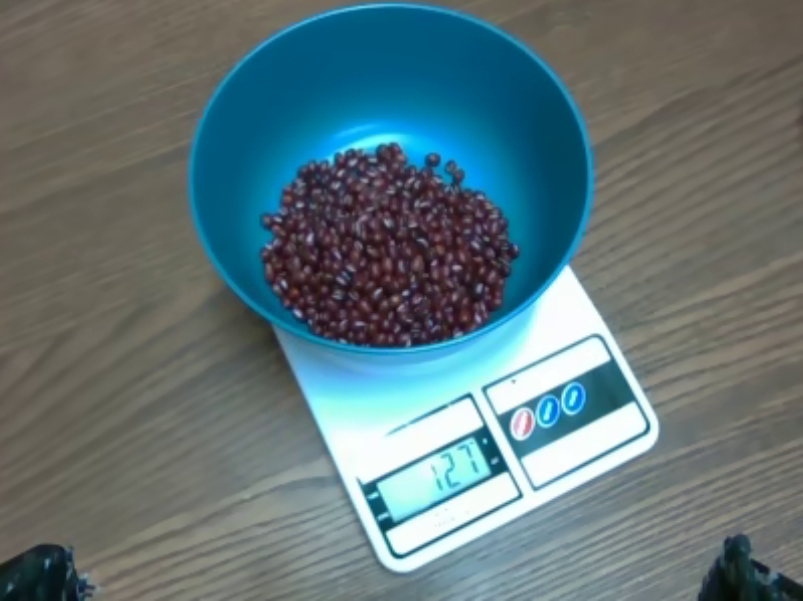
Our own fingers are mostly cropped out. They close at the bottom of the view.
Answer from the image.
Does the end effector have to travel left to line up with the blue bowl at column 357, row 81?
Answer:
Yes
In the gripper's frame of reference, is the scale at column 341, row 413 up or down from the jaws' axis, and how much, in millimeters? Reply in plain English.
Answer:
The gripper's vertical error to the scale at column 341, row 413, expressed in its own frame, is 95 millimeters down.
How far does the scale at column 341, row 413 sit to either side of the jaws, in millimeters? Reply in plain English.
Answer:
With respect to the gripper tips, the lateral displacement of the scale at column 341, row 413 is 28 millimeters left.
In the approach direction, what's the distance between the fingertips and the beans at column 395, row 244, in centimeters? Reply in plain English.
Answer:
The beans at column 395, row 244 lies ahead of the gripper tips, along the gripper axis, by 23.1 centimeters.
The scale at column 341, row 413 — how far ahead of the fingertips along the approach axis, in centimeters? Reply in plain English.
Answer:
In the gripper's forward direction, the gap from the tips to the scale at column 341, row 413 measures 20.4 centimeters.
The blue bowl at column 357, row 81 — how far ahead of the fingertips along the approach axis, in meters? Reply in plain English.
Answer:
The forward offset of the blue bowl at column 357, row 81 from the gripper's fingertips along the gripper's axis is 0.282 meters.
